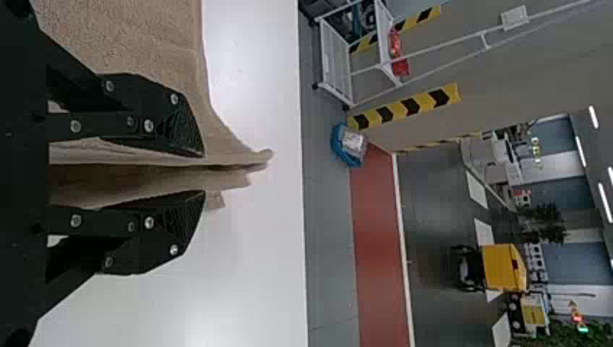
The distance from the camera to the spot at pixel (422, 46) comes out to 2.1 m.
The distance from the camera to the spot at pixel (139, 297) is 0.3 m.
Of the spot at pixel (388, 203) and the spot at pixel (337, 188), the more distant from the viewpoint is the spot at pixel (388, 203).
